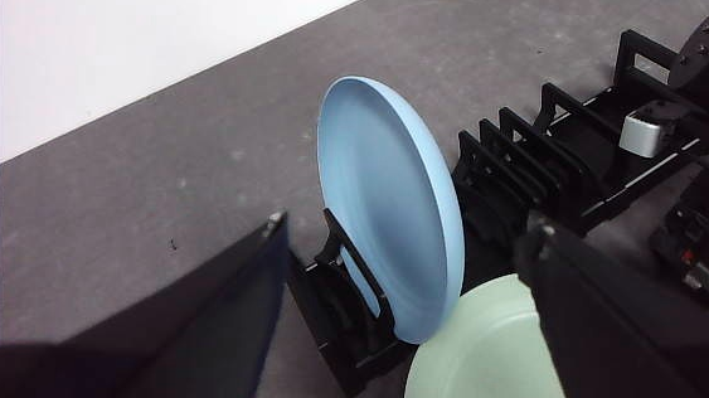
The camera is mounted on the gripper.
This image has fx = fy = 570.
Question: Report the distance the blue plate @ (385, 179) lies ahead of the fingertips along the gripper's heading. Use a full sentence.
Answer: Along the gripper's pointing direction, the blue plate @ (385, 179) lies ahead of the fingertips by 29.7 centimeters.

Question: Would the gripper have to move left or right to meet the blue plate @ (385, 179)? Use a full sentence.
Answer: The blue plate @ (385, 179) lies to the gripper's left.

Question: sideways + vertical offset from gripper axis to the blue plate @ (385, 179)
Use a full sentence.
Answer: To line the gripper up with the blue plate @ (385, 179) in its own frame, it should move 1.7 centimeters left and 13.6 centimeters down.

